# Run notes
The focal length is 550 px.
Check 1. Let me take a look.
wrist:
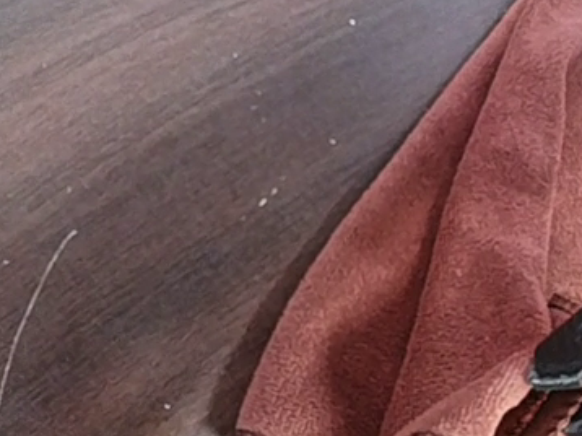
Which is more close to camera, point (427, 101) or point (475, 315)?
Should be point (475, 315).
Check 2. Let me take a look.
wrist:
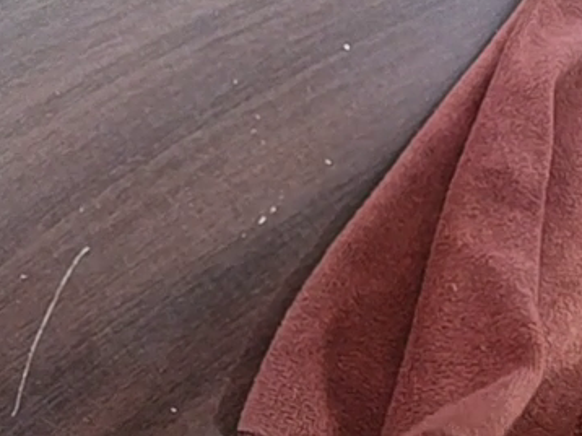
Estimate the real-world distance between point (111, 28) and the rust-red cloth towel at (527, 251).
Estimated: 6.7 inches.
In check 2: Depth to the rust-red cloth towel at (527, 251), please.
The camera is 7.2 inches from the rust-red cloth towel at (527, 251).
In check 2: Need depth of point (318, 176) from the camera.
Point (318, 176) sits about 7.6 inches away.
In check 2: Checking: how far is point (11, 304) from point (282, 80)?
They're about 4.8 inches apart.
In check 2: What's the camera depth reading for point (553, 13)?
Roughly 9.7 inches.
